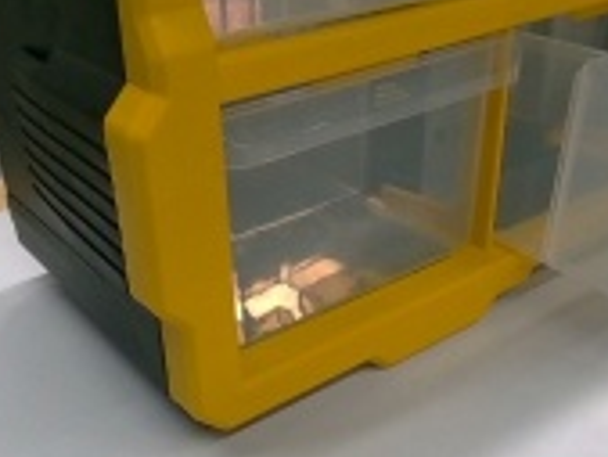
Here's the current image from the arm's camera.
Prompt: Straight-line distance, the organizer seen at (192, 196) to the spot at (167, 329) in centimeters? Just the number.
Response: 4.5

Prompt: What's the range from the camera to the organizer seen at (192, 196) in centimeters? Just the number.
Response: 20.1

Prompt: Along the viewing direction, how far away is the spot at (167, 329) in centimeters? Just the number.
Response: 22.4

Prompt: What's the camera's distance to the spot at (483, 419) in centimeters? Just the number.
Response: 25.7

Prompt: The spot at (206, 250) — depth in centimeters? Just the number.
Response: 20.9

